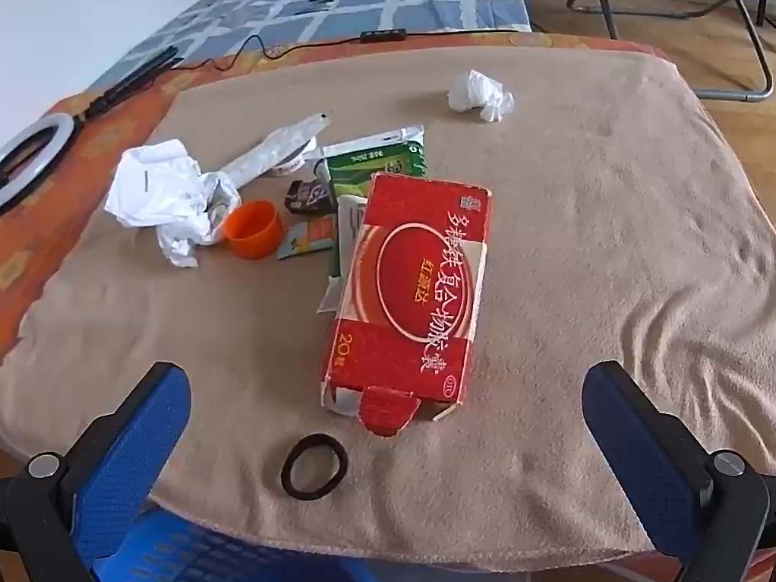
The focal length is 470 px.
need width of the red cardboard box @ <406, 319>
From the image, the width of the red cardboard box @ <406, 319> is estimated at 7.6cm.
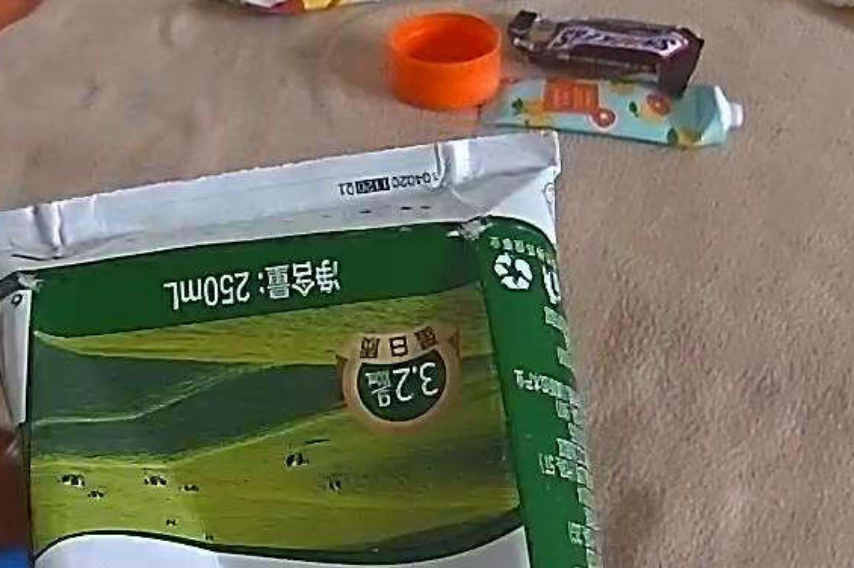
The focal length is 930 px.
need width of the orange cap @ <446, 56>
From the image, the width of the orange cap @ <446, 56> is estimated at 4.4cm.
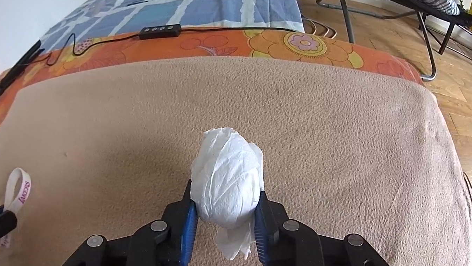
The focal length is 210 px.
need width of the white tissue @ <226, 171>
From the image, the width of the white tissue @ <226, 171> is estimated at 3.3cm.
